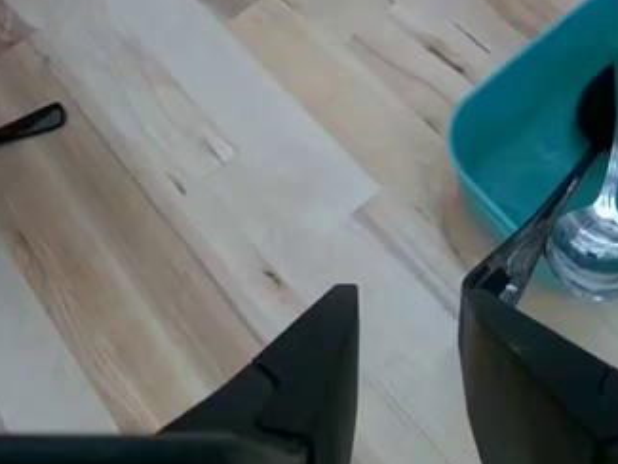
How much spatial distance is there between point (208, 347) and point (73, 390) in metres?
0.070

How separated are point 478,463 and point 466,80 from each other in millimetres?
199

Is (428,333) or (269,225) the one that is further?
(269,225)

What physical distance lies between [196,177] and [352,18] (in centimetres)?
13.4

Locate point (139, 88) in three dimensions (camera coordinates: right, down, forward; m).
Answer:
(-0.100, -0.086, 0.373)

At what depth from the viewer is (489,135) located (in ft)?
0.966

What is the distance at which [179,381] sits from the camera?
0.308m

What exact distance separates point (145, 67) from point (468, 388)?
33.2cm

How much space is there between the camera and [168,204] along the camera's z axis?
0.343 m

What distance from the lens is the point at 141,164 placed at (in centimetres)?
35.5

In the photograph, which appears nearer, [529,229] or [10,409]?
[529,229]

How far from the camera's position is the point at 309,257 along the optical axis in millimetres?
318

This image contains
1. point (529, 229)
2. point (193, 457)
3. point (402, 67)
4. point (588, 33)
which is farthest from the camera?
point (402, 67)

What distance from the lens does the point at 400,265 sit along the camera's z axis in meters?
0.309

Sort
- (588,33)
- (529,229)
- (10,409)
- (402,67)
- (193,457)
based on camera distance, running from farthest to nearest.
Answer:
(402,67) > (10,409) > (588,33) > (529,229) > (193,457)

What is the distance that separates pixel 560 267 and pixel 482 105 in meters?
0.088

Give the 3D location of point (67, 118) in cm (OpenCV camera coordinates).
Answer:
(-14.2, -6.7, 37.4)

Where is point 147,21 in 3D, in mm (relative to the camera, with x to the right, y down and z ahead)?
(-101, -132, 390)

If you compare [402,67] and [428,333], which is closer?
[428,333]

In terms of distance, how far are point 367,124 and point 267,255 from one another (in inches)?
3.59

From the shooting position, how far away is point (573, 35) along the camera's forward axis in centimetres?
28.3

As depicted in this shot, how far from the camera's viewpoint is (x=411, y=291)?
303mm

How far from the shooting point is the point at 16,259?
346mm
